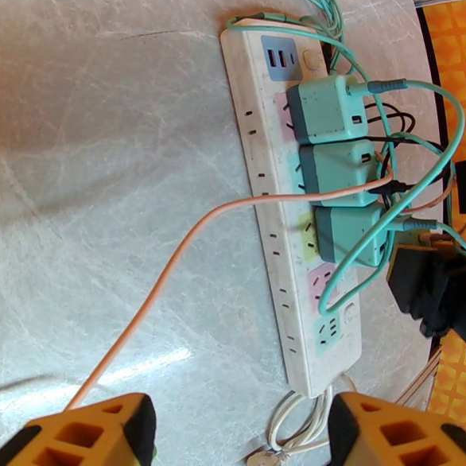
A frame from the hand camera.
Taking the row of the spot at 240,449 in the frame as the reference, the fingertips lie above it.
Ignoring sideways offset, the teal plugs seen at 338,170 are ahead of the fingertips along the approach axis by 137 mm.
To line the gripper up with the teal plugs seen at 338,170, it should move 61 mm to the right and 31 mm up.
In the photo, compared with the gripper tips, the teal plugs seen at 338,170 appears higher.
